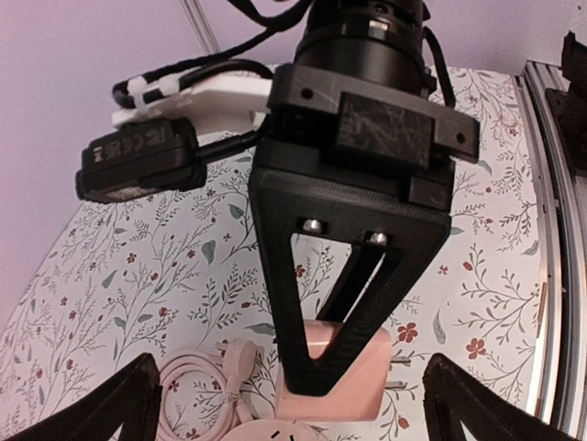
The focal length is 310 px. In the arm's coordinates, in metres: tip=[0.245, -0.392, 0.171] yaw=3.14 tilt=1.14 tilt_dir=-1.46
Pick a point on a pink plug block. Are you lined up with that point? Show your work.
Pink plug block: at (353, 400)
Spot straight below the gripper: (299, 383)
Error right in the image: about 0.018 m
Error up in the image: about -0.005 m
Image right, in the arm's axes = (cos(yaw), sin(yaw)) = (cos(3.14), sin(3.14)) = (-1.000, 0.002)
Image up, in the arm's axes = (-sin(yaw), cos(yaw)) = (-0.002, -1.000)
Move = error right * image right + error up * image up = 0.018 * (-1.000, 0.002) + (-0.005) * (-0.002, -1.000) = (-0.018, 0.005) m
Target = tip + move = (0.245, -0.392) + (-0.018, 0.005) = (0.227, -0.387) m
Length of the move = sqrt((-0.018)^2 + 0.005^2) = 0.019 m
Lined up (within 0.02 m)? 0.019 < 0.02, so yes
